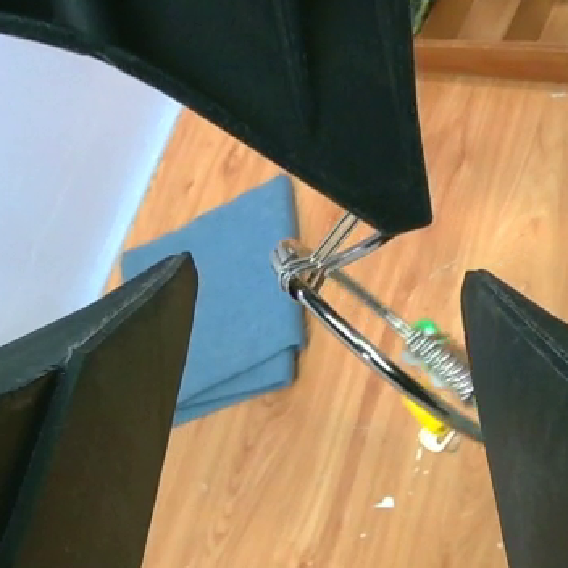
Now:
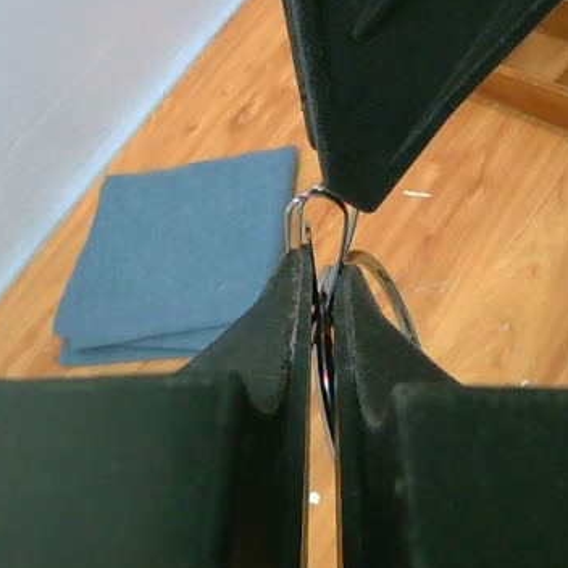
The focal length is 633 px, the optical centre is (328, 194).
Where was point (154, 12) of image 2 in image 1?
[125, 87]
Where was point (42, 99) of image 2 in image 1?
[45, 199]
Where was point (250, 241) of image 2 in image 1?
[268, 274]
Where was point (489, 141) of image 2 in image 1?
[462, 113]
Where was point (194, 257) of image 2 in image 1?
[221, 305]
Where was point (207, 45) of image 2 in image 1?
hidden
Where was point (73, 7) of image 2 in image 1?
[48, 106]
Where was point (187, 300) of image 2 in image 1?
[225, 348]
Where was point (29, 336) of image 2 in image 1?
hidden
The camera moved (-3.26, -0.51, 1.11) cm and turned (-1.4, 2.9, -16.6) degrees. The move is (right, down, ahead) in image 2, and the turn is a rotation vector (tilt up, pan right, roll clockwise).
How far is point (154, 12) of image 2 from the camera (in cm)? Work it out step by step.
In image 1: (125, 87)
Lens distortion: small
With the camera's turn undone = (125, 87) rotated by (1.4, -2.9, 16.6) degrees = (131, 10)
Disparity in x = 131 - 154 = -23 px
Pixels from centre = 131 - 328 = -197 px
Depth = (focal length * move right - pixels from centre * move ahead) / disparity = (633 * (-3.26) - (-197) * 1.11) / (-23) = (-2063.58 - (-218.67)) / (-23) = -1844.91 / (-23) = 80.2 cm
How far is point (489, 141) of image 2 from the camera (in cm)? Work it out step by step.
In image 1: (462, 113)
Lens distortion: small
With the camera's turn undone = (462, 113) rotated by (1.4, -2.9, 16.6) degrees = (449, 135)
Disparity in x = 449 - 489 = -40 px
Pixels from centre = 449 - 328 = 121 px
Depth = (focal length * move right - pixels from centre * move ahead) / disparity = (633 * (-3.26) - 121 * 1.11) / (-40) = (-2063.58 - 134.31) / (-40) = -2197.89 / (-40) = 54.9 cm
